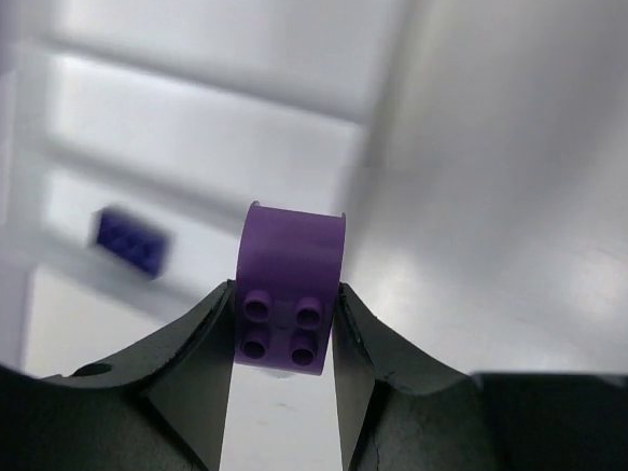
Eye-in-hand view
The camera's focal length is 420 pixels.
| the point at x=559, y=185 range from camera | 0.23 metres. |
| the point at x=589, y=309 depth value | 0.23 metres. |
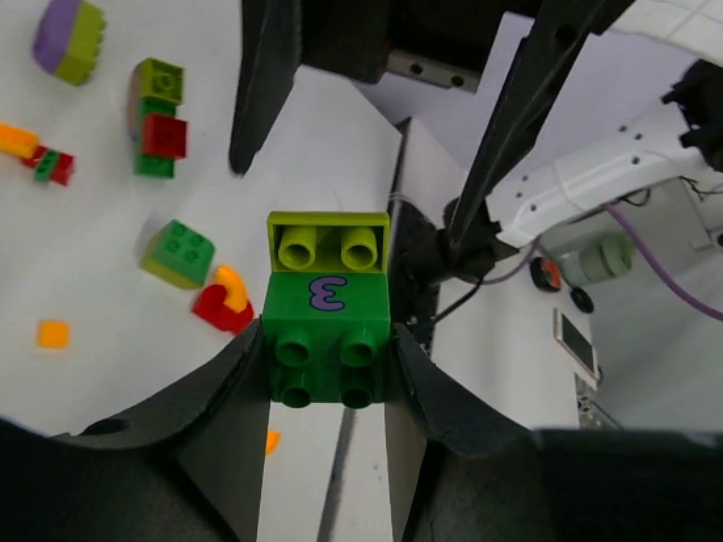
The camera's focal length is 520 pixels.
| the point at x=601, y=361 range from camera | 1.38 metres. |
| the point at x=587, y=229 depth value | 1.07 metres. |
